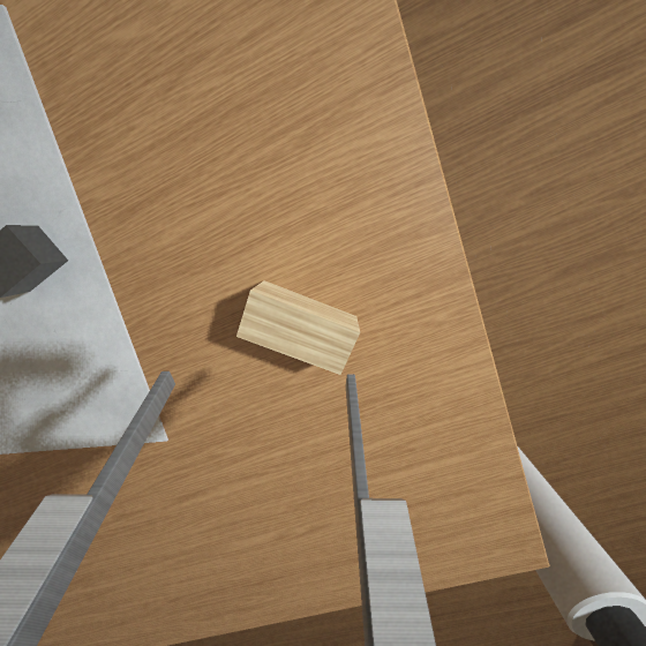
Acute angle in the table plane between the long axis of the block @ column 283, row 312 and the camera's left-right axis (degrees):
21°
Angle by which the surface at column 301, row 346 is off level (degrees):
0°
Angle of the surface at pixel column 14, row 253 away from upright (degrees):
90°
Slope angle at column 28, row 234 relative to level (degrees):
90°
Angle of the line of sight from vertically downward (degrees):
19°
